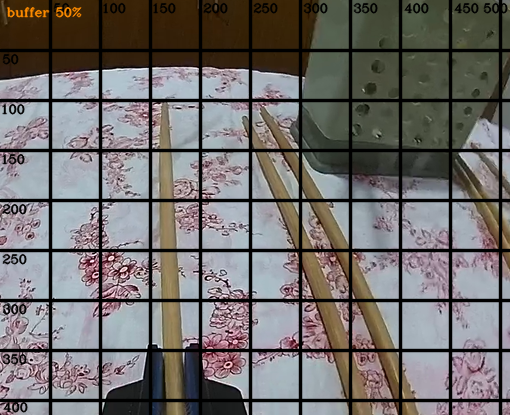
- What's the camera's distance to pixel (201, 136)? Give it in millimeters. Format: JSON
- {"estimate_mm": 232}
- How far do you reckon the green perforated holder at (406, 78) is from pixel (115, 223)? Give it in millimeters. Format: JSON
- {"estimate_mm": 178}
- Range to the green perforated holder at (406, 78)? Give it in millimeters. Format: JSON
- {"estimate_mm": 192}
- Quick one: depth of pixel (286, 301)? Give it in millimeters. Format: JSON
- {"estimate_mm": 149}
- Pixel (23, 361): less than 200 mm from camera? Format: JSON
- {"estimate": true}
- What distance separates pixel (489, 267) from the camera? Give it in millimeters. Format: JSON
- {"estimate_mm": 195}
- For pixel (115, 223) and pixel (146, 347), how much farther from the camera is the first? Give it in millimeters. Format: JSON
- {"estimate_mm": 42}
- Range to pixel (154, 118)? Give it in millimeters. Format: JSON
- {"estimate_mm": 241}
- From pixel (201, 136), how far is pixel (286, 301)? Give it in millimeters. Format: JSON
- {"estimate_mm": 128}
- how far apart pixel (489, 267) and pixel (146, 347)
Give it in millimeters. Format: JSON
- {"estimate_mm": 203}
